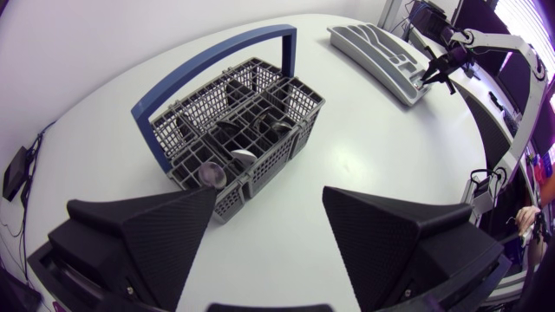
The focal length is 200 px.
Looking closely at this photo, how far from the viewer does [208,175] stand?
0.18m

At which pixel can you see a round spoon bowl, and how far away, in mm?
(212, 176), 184 mm

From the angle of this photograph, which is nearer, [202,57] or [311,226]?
[202,57]

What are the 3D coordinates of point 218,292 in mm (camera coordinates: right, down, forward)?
(-77, 226, 223)

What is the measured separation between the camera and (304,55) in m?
0.53

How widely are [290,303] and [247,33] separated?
36.2 centimetres

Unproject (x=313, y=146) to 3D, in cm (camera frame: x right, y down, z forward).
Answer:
(8.4, 1.0, 36.7)

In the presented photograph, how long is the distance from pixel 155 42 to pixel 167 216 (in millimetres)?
639

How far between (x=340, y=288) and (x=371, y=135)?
31.1cm

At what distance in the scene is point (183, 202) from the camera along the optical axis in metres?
0.07

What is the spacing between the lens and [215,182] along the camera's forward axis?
0.617 ft

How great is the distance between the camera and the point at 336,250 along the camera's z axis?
26.7 cm

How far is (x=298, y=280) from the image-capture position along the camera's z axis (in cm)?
24.1

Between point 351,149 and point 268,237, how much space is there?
0.23 metres

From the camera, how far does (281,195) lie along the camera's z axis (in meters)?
0.31

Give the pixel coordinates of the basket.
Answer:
(261, 174)

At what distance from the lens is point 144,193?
0.29 meters

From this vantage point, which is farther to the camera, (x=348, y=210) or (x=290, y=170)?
(x=290, y=170)

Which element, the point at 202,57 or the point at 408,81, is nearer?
the point at 202,57
